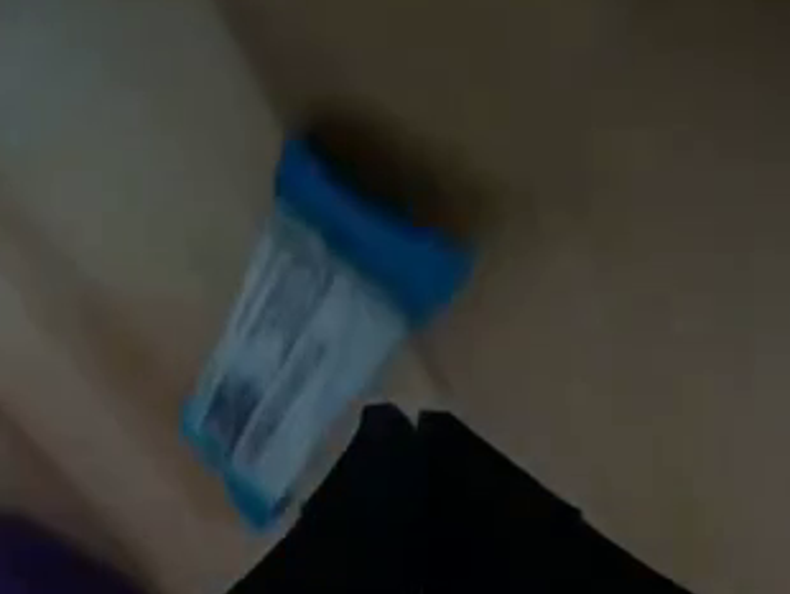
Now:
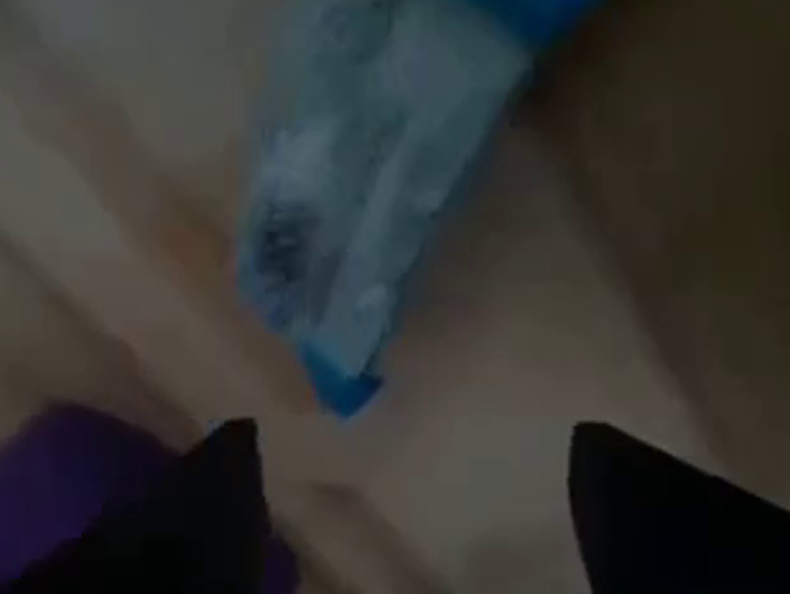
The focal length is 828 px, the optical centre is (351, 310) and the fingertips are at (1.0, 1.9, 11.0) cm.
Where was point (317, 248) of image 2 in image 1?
[257, 415]
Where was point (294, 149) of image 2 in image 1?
[252, 344]
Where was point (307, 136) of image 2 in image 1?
[263, 338]
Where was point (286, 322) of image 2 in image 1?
[222, 460]
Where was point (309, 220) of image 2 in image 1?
[254, 394]
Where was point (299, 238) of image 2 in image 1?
[244, 404]
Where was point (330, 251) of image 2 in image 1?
[267, 419]
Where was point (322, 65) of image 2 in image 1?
[278, 301]
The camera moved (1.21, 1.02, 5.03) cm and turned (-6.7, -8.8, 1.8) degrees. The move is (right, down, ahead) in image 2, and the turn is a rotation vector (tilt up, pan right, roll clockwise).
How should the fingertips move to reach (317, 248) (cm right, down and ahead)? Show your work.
Same point in image 1: (257, 415)
Lens distortion: small
Without the rotation = (257, 415) rotated by (6.7, 8.8, -1.8) degrees = (387, 318)
Disparity in x = 387 - 317 = 70 px
Pixels from centre = 387 - 351 = 36 px
Depth = (focal length * move right - pixels from centre * move ahead) / disparity = (828 * 1.21 - 36 * 5.03) / 70 = (1001.88 - 181.08) / 70 = 820.8 / 70 = 11.7 cm
Right of the camera = (x - centre x) * depth / focal length = (317 - 351) * 11.7 / 828 = -0.5 cm
Down from the camera = (y - centre y) * depth / focal length = (248 - 310) * 11.7 / 828 = -0.9 cm
Offset = (right, down, depth) - fingertips = (-0.5, -0.9, 11.7) - (1.0, 1.9, 11.0) = (-1.5, -2.8, 0.7) cm
Would closing now pinch that exact spot? no
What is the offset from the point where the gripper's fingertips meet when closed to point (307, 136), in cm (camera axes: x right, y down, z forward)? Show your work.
Same point in image 1: (263, 338)
Lens distortion: small
Without the rotation = (263, 338) rotated by (6.7, 8.8, -1.8) degrees = (390, 242)
Disparity in y = 242 - 136 = 106 px
Pixels from centre = 242 - 310 = -68 px
Depth = (focal length * move down - pixels from centre * move ahead) / disparity = (828 * 1.02 - (-68) * 5.03) / 106 = (844.56 - (-342.04)) / 106 = 1186.6 / 106 = 11.2 cm
Right of the camera = (x - centre x) * depth / focal length = (307 - 351) * 11.2 / 828 = -0.6 cm
Down from the camera = (y - centre y) * depth / focal length = (136 - 310) * 11.2 / 828 = -2.4 cm
Offset = (right, down, depth) - fingertips = (-0.6, -2.4, 11.2) - (1.0, 1.9, 11.0) = (-1.6, -4.3, 0.2) cm
Would closing now pinch that exact spot? no
